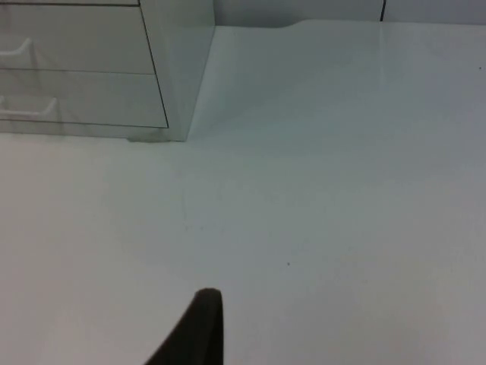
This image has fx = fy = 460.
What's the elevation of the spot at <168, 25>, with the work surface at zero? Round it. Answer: 6 in
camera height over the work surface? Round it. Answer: 15 in
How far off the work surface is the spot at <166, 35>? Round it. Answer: 5 in
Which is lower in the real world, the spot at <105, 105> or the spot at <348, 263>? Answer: the spot at <348, 263>
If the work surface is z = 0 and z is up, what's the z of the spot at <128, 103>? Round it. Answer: 2 in
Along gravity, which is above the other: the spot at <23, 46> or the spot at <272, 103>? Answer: the spot at <23, 46>
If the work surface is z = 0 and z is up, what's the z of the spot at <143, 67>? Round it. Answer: 4 in
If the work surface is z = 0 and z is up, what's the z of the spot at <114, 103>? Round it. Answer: 2 in
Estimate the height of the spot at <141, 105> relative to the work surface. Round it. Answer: 2 in
